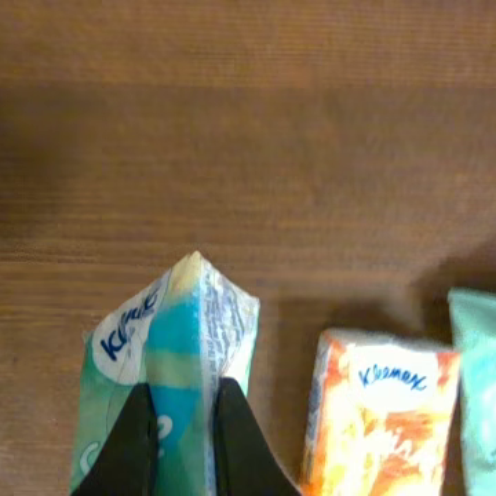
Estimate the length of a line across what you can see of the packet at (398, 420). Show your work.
Actual size ~ 5.6 cm
Endpoints: (308, 410), (449, 426)
Size in the image = sqrt((449 - 308)**2 + (426 - 410)**2) = 142 px
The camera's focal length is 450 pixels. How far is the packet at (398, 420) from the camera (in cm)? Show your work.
Depth = focal length * actual size / size in the image = 450 * 5.6 / 142 = 17.7 cm
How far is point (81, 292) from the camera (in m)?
0.197
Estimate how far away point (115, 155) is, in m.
0.195
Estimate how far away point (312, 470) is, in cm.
18.3
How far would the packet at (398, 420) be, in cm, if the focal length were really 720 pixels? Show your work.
Depth = focal length * actual size / size in the image = 720 * 5.6 / 142 = 28.4 cm
